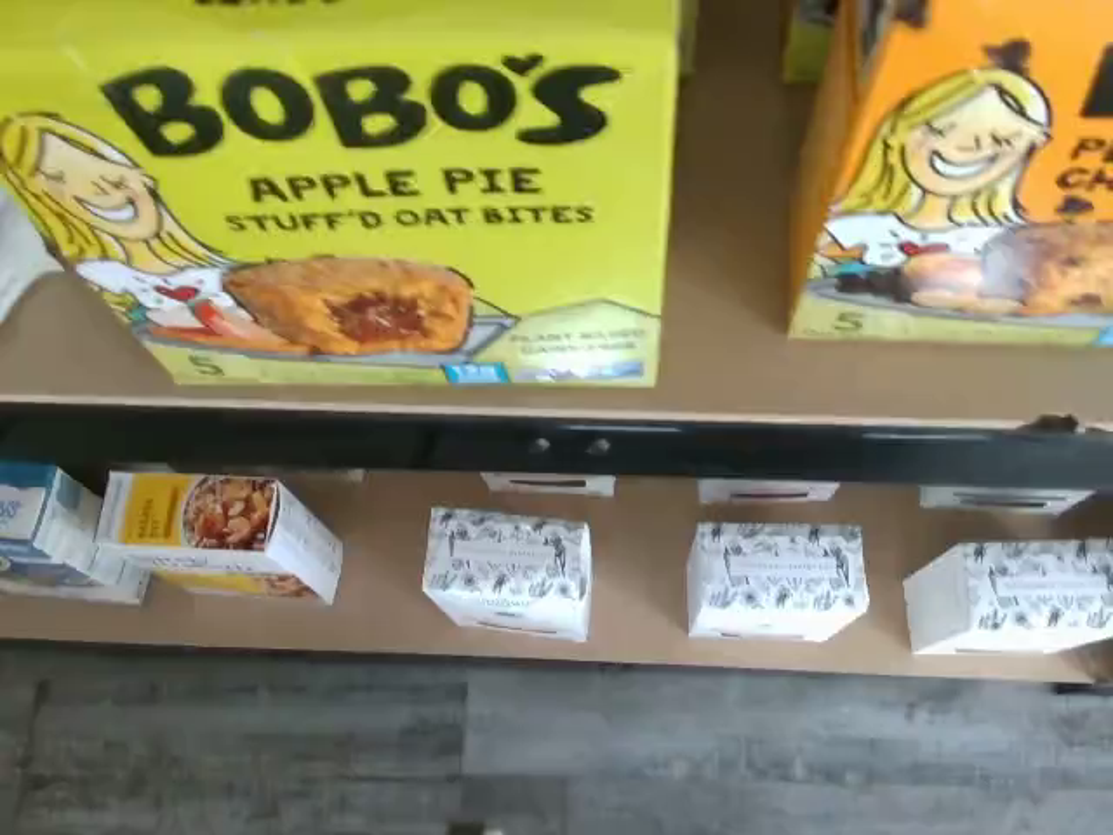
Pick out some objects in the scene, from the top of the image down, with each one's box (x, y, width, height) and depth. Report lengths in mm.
- orange snack box: [791, 0, 322, 344]; 252 mm
- yellow and white box: [0, 0, 680, 386]; 239 mm
- blue and white box: [0, 463, 150, 141]; 817 mm
- yellow and white box: [97, 471, 246, 133]; 793 mm
- white patterned box: [480, 473, 136, 25]; 976 mm
- white patterned box: [697, 478, 143, 26]; 948 mm
- white patterned box: [423, 508, 168, 134]; 792 mm
- white patterned box: [687, 524, 183, 118]; 777 mm
- white patterned box: [904, 539, 209, 115]; 762 mm

